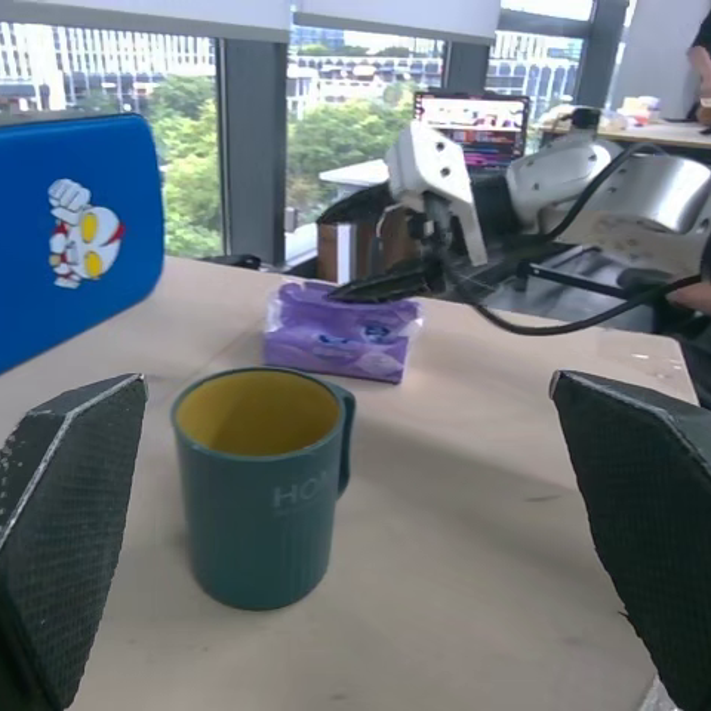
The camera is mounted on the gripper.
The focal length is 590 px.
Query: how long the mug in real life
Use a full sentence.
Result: The span of the mug along its longest direction is 11.3 cm.
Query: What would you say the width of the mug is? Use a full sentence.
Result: The mug measures 7.1 cm across.
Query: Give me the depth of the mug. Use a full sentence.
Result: The scene depth at the mug is 23.5 cm.
